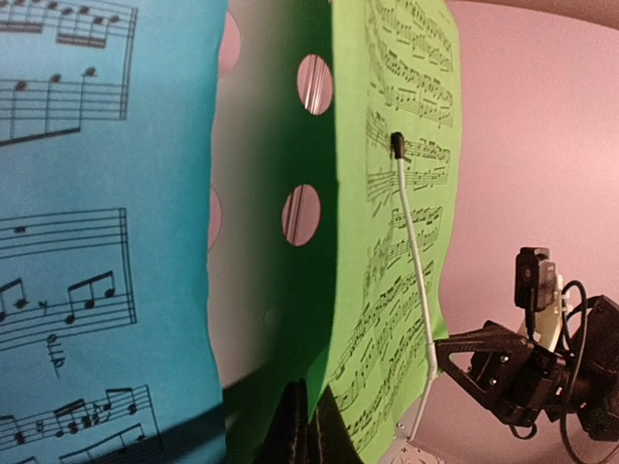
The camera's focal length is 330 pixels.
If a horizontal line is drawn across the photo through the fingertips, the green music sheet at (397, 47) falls above it.
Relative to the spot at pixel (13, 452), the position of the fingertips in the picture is higher.
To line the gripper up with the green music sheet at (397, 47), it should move 1.6 inches to the right and 4.1 inches up.
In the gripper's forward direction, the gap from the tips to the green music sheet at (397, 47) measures 3.8 inches.
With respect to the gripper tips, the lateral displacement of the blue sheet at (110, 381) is 1.6 inches to the left.
